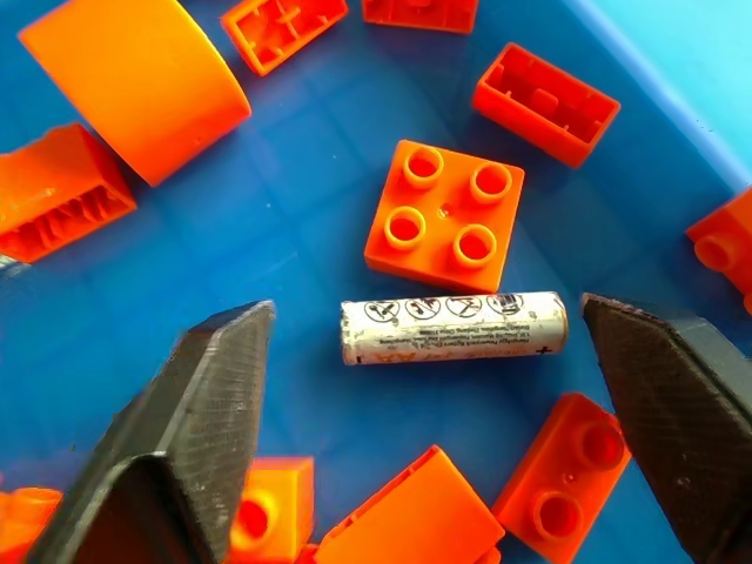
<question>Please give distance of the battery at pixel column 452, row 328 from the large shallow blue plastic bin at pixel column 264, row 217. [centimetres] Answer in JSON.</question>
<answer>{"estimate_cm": 5.8}</answer>
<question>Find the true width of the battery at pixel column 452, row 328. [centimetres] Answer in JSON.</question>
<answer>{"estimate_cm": 1.4}</answer>
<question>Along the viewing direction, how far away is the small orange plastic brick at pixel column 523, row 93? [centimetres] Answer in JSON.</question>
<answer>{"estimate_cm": 11.8}</answer>
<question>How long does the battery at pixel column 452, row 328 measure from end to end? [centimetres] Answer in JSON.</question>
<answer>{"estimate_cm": 4.9}</answer>
